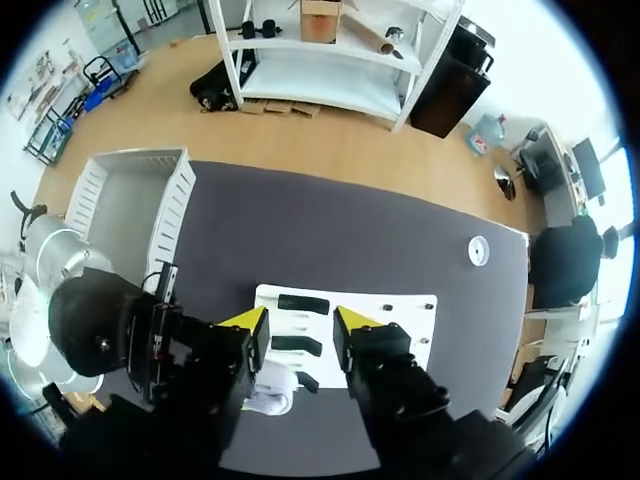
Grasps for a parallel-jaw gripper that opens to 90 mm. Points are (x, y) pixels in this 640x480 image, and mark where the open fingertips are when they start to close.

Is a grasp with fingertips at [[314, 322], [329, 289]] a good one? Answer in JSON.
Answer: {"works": true}

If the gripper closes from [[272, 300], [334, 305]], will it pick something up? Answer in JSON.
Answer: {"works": true}

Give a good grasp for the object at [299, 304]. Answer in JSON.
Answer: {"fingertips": [[301, 316], [305, 288]]}

